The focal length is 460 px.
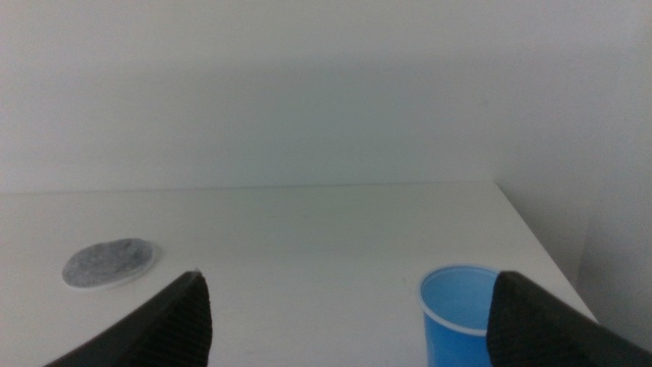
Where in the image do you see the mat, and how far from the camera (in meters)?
(110, 262), 0.499 meters

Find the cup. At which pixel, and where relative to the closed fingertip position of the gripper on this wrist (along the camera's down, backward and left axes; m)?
[460, 313], offset (0.056, -0.201, -0.091)

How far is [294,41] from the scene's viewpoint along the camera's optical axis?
58.3 cm

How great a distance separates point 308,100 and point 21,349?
412 mm

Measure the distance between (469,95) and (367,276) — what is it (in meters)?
0.294

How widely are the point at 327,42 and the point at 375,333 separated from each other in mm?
365

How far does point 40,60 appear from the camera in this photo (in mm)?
605

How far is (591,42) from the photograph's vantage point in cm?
57.1

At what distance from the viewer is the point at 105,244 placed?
0.540 metres

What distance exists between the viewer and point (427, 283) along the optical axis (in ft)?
1.024

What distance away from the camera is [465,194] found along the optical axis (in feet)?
2.037

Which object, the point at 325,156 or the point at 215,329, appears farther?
the point at 325,156

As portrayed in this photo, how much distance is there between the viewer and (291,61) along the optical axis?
593 millimetres

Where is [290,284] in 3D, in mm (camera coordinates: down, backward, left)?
(97, -452, 28)

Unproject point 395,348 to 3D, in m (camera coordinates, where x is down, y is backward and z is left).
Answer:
(0.129, -0.367, -0.061)

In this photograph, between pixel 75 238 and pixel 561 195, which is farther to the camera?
pixel 561 195

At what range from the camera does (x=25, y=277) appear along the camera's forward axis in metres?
0.483

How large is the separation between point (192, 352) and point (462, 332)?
0.643ft

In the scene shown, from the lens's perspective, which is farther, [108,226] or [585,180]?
[585,180]
